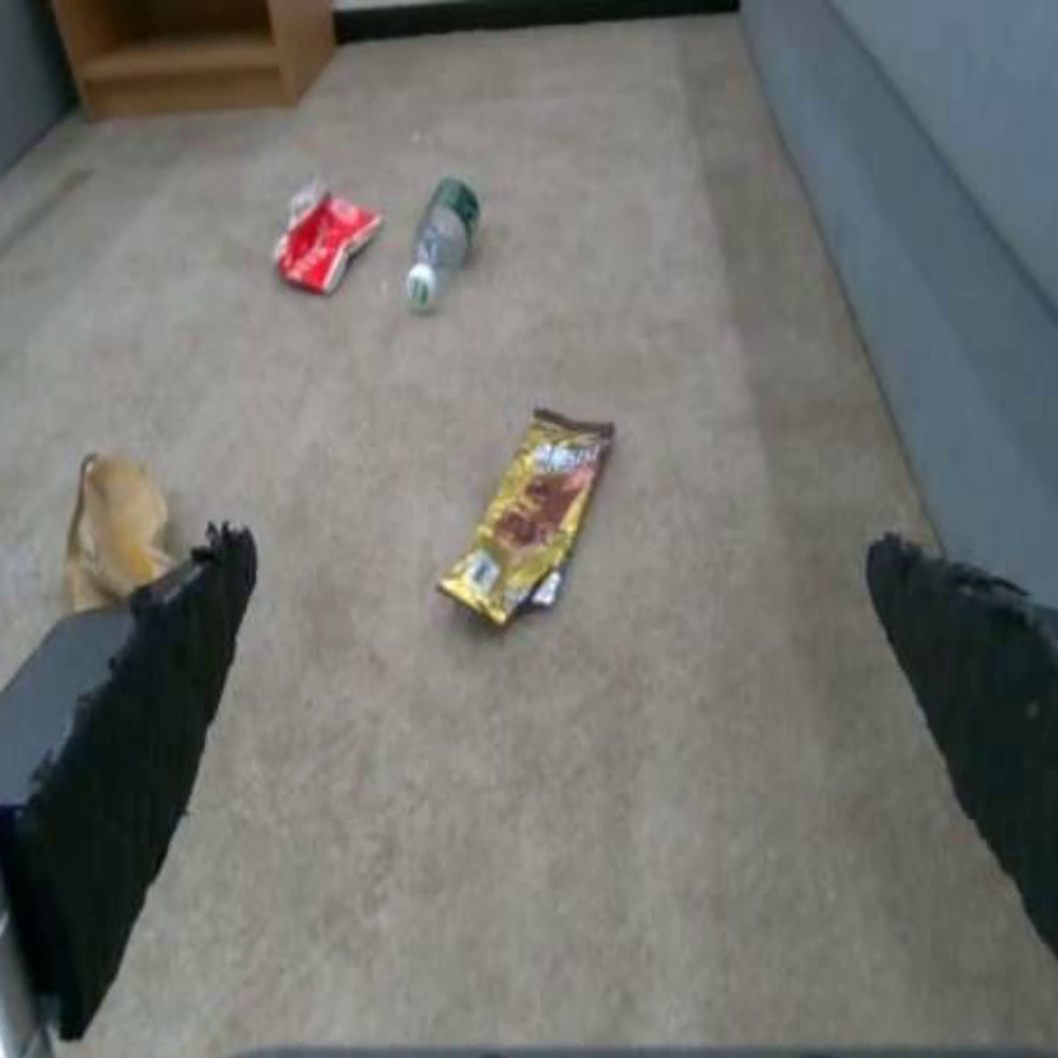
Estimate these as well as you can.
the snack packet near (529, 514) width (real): 7.4 centimeters
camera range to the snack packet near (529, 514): 60.4 centimeters
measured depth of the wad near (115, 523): 57.4 centimeters
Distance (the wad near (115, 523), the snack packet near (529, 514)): 31.8 centimeters
